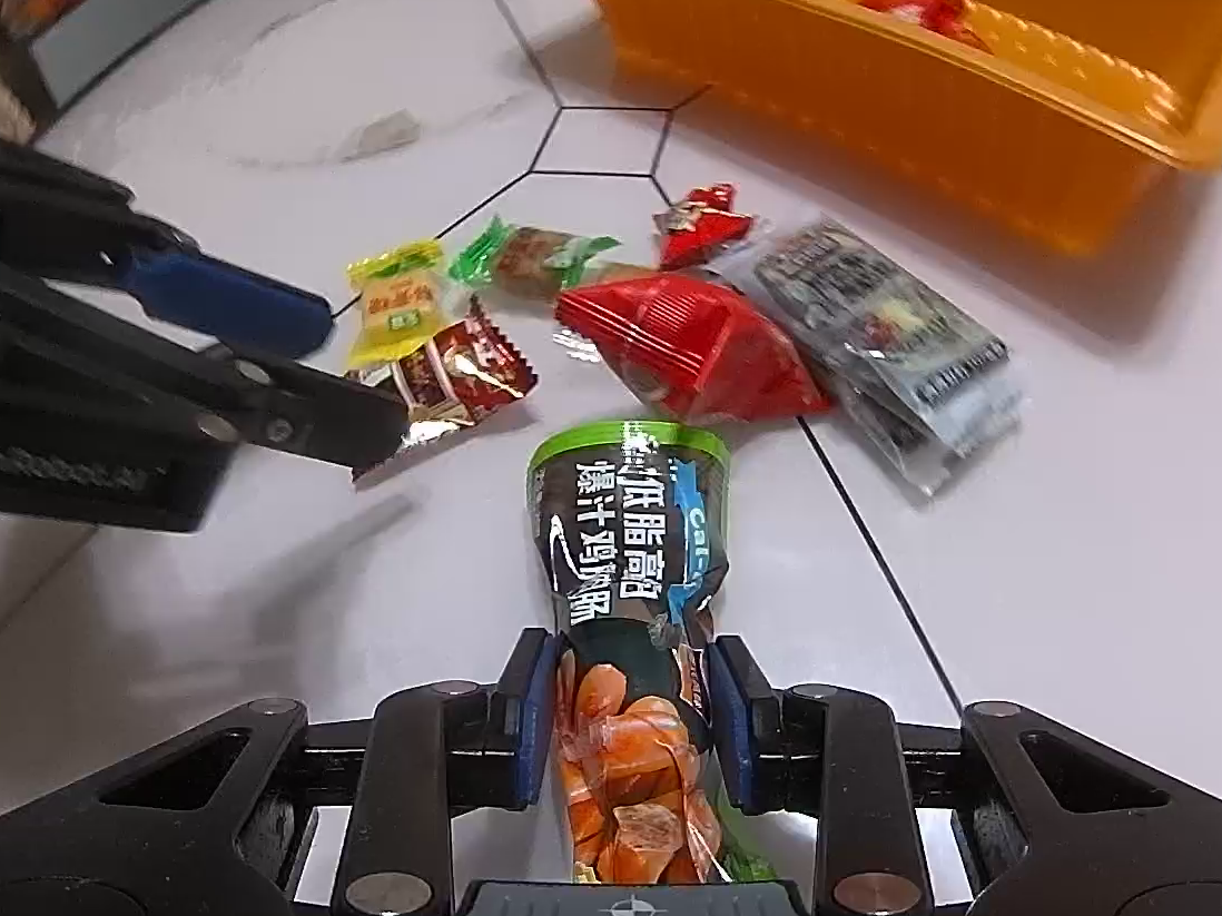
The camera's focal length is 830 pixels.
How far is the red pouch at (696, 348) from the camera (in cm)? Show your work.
Physical size ≈ 3.1 cm
Opposite edges: (649, 402), (742, 296)
Apparent size = sqrt((742 - 649)^2 + (402 - 296)^2) = 141 px
Distance from the camera = focal length * physical size / apparent size = 830 * 3.1 / 141 = 18.2 cm
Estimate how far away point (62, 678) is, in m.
0.19
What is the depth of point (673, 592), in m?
0.14
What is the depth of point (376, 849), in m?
0.06
